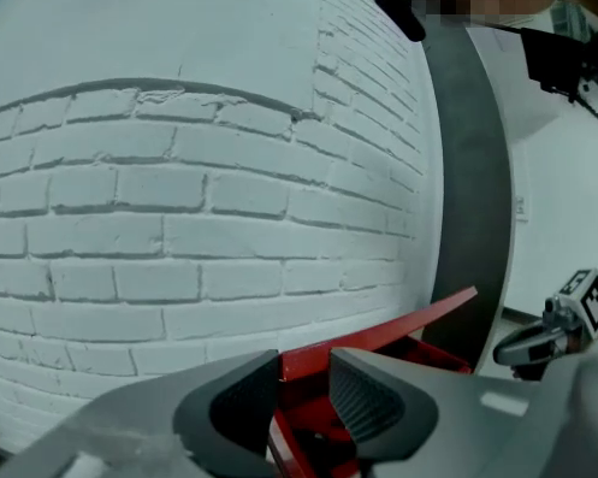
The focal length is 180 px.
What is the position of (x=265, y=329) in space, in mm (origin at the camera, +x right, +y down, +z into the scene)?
(-58, 155, 286)

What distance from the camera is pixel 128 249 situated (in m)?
0.187

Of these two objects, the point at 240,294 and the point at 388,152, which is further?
the point at 388,152

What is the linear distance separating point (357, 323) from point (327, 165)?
13.96 inches

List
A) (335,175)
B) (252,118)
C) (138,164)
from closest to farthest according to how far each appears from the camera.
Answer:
(138,164), (252,118), (335,175)

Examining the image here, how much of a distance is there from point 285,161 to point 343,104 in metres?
0.202

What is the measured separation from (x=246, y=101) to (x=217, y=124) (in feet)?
0.206

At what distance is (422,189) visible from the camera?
0.487 metres

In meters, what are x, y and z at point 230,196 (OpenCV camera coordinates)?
(-0.098, -0.062, 0.250)

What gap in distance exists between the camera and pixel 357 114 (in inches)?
13.96

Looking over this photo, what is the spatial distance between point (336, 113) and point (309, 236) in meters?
0.255

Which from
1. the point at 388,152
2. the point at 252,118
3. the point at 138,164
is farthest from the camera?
the point at 388,152

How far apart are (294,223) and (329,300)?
0.170 m

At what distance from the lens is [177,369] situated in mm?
215

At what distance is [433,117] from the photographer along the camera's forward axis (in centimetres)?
47.7

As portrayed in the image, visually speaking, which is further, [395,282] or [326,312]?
[395,282]

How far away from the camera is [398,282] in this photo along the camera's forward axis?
45.9cm

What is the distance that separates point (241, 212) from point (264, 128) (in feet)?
0.463

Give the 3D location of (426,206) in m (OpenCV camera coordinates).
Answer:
(0.396, -0.107, 0.500)

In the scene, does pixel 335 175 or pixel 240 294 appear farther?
pixel 335 175

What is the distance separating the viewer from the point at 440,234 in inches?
18.31

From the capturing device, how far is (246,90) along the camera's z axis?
244 millimetres

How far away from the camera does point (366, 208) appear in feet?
1.244
